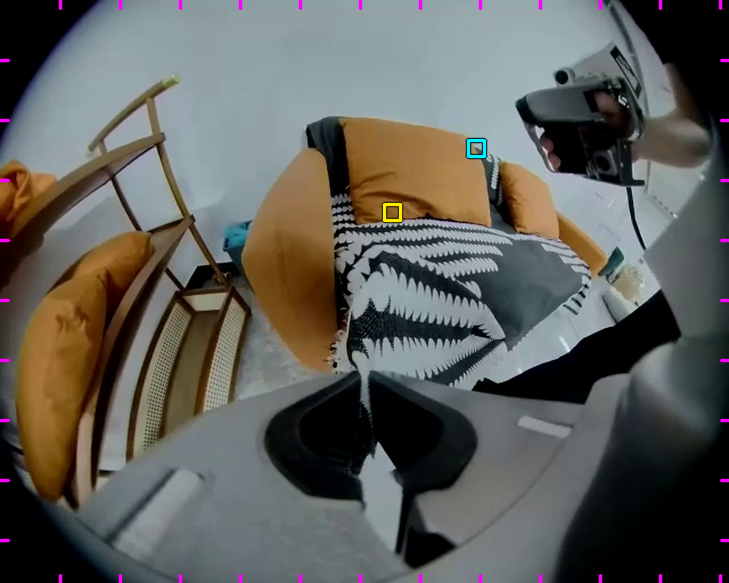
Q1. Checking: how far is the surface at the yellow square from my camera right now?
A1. 459 mm

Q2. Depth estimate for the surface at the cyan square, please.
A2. 608 mm

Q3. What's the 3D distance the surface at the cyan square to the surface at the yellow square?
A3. 678 mm

